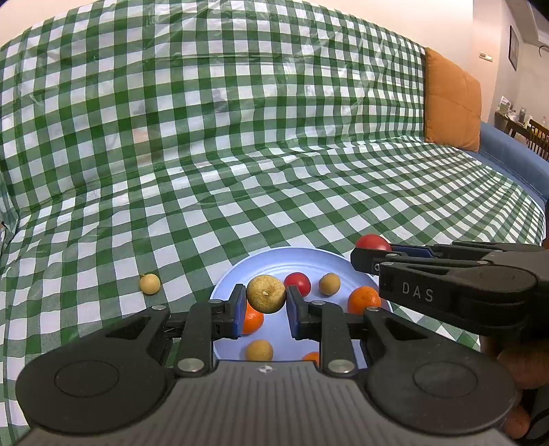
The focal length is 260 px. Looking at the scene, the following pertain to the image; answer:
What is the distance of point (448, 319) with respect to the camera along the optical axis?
85mm

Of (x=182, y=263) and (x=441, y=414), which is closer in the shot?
(x=441, y=414)

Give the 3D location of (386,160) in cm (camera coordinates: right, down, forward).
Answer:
(33.4, -19.2, 64.9)

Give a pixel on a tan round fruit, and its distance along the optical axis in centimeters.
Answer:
[266, 294], 13.6 centimeters

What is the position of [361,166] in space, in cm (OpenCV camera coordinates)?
(23.7, -15.8, 60.2)

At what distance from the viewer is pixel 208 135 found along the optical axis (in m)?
0.537

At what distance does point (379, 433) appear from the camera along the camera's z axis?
1.39 inches

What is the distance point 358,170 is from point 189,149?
1.308ft

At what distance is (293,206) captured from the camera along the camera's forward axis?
0.437 metres

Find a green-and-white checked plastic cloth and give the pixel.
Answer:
(274, 154)

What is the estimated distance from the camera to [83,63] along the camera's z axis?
32.9 centimetres

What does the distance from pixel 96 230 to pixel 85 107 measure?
0.255 m

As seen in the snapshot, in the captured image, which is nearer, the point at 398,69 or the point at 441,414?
the point at 441,414

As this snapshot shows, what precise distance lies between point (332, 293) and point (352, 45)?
727 mm

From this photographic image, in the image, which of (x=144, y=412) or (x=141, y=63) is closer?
(x=144, y=412)

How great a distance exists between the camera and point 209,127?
20.77 inches

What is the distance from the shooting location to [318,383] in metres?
0.053

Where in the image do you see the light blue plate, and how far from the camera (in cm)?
[233,274], 29.2 cm

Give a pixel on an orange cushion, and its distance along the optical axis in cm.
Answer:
(450,100), 79.5 cm

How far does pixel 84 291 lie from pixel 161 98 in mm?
399

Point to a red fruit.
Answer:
(297, 282)

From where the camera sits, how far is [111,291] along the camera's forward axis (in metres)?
0.278
